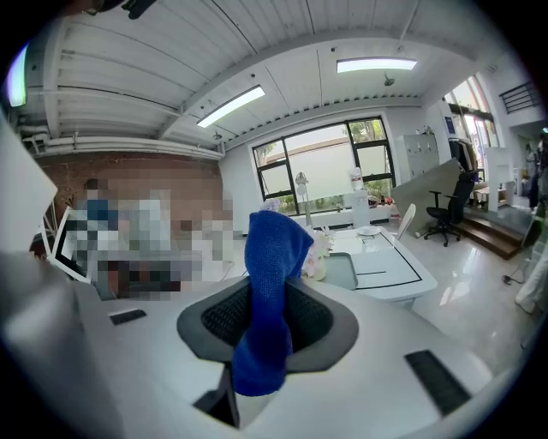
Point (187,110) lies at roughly 1.493 m from the camera.
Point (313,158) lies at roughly 3.138 m from the camera.
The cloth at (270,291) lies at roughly 0.085 m from the camera.
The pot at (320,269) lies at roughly 0.415 m from the camera.
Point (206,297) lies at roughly 0.063 m from the camera.
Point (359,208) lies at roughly 2.430 m from the camera.
